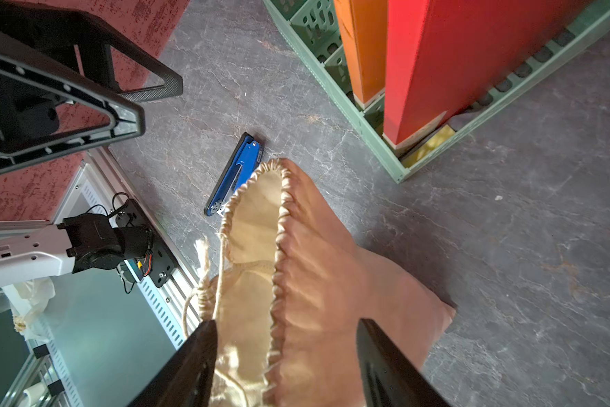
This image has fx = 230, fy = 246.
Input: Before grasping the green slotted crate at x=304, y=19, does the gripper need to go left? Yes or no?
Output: no
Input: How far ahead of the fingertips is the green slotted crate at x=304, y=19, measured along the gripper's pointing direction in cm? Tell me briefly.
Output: Estimated 33.4 centimeters.
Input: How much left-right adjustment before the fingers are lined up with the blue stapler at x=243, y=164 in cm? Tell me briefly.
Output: 7.3 centimeters left, roughly.
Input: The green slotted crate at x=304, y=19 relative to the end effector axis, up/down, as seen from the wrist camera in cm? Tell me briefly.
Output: Should be 15.6 centimeters up.
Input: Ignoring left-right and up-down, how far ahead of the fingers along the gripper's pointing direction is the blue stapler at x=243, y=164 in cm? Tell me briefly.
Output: Close to 32.2 centimeters.
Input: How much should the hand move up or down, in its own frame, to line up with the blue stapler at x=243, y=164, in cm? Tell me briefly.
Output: The gripper should go 3.6 centimeters down.
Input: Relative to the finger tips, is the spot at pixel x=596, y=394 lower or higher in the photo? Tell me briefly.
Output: The spot at pixel x=596, y=394 is lower in the photo.
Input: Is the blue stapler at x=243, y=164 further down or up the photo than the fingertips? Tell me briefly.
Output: The blue stapler at x=243, y=164 is further up in the photo.
